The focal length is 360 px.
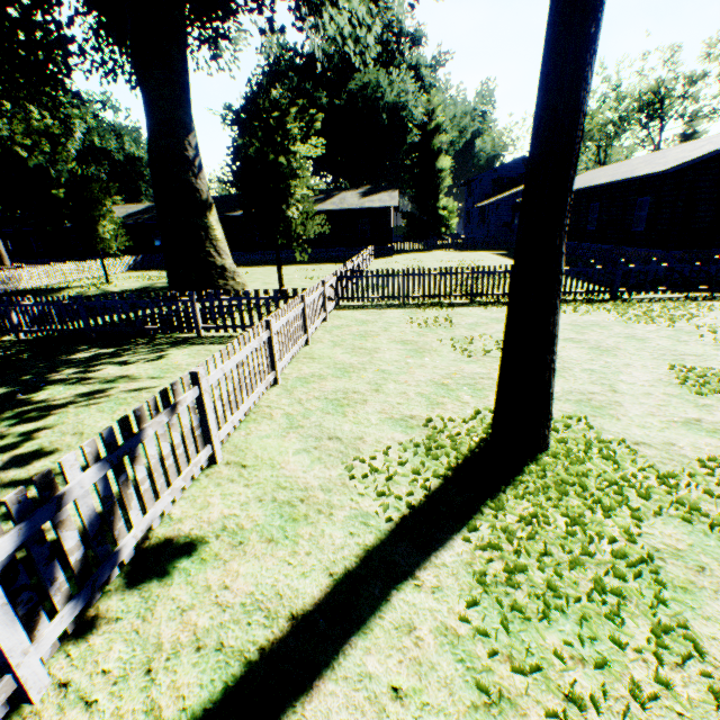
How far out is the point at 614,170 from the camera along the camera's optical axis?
24.2m

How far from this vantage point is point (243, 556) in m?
3.31

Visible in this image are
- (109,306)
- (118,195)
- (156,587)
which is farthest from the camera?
(118,195)

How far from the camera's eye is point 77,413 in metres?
6.22

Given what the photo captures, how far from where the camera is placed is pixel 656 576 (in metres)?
2.88

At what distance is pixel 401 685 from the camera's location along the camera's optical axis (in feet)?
7.61

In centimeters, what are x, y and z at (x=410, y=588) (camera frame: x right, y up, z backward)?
(41, -187, -294)

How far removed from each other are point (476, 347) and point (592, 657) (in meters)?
6.72

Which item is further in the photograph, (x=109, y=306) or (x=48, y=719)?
(x=109, y=306)

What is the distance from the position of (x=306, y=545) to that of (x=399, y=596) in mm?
983

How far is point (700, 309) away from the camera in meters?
10.6

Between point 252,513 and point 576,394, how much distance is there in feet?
17.6

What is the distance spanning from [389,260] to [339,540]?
2997 centimetres

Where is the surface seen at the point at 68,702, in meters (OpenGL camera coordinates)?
(-1.88, -2.21, -2.32)

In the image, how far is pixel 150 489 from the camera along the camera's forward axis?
11.5ft

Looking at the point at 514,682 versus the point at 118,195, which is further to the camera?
the point at 118,195

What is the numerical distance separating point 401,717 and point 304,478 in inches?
95.8

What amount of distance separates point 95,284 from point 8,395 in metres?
21.6

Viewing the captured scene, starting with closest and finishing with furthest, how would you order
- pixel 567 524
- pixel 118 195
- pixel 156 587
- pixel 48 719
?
1. pixel 48 719
2. pixel 156 587
3. pixel 567 524
4. pixel 118 195

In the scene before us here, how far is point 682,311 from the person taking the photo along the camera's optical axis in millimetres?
10750

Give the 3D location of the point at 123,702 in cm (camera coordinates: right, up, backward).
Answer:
(-152, -219, -230)

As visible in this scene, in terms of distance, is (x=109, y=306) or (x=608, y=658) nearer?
(x=608, y=658)

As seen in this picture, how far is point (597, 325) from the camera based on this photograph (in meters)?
9.74
